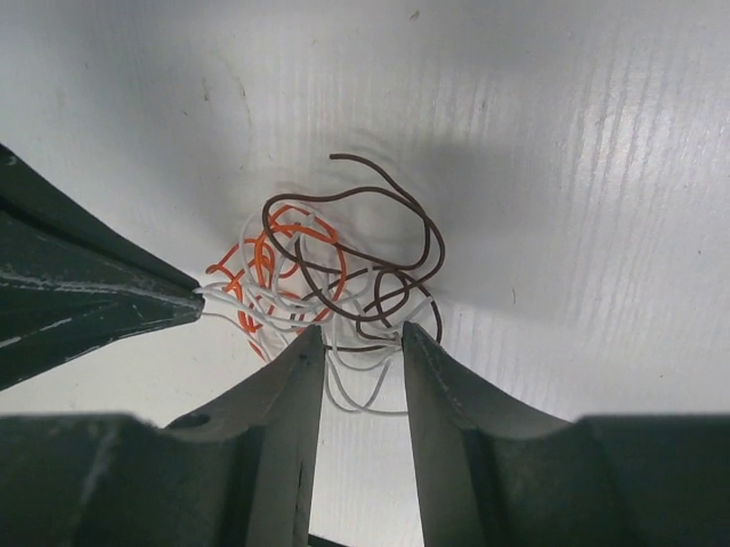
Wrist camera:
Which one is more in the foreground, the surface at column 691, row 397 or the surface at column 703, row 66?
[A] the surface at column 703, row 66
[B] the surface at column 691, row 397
[A]
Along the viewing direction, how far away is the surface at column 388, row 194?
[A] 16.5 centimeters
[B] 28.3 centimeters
[A]
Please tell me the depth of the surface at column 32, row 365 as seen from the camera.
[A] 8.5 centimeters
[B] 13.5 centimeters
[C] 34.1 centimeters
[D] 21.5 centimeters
[B]
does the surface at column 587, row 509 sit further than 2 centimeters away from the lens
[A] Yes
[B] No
[A]
